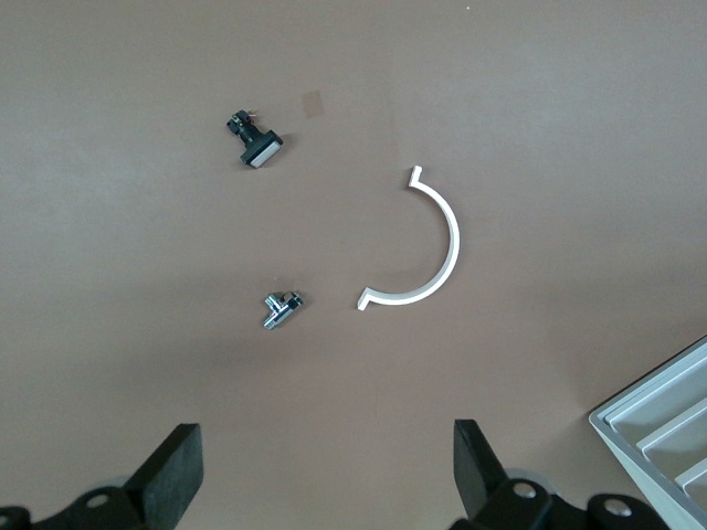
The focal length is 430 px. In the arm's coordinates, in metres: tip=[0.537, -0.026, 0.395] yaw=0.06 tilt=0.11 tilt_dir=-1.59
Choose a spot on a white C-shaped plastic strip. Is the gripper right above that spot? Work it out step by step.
White C-shaped plastic strip: at (369, 295)
Spot straight below the gripper: (351, 255)
Offset right in the image ≈ 0.022 m
Offset up in the image ≈ -0.049 m
Image right, in the arm's axes = (cos(yaw), sin(yaw)) = (cos(0.06), sin(0.06)) = (0.998, 0.060)
Image up, in the arm's axes = (-sin(yaw), cos(yaw)) = (-0.060, 0.998)
Move = offset right × image right + offset up × image up = 0.022 × (0.998, 0.060) + (-0.049) × (-0.060, 0.998) = (0.025, -0.048) m
Goal = tip + move = (0.537, -0.026) + (0.025, -0.048) = (0.562, -0.074) m
Length of the move = √(0.025² + (-0.048)²) = 0.054 m
Lined up (within 0.02 m)? 0.054 ≥ 0.02, so no
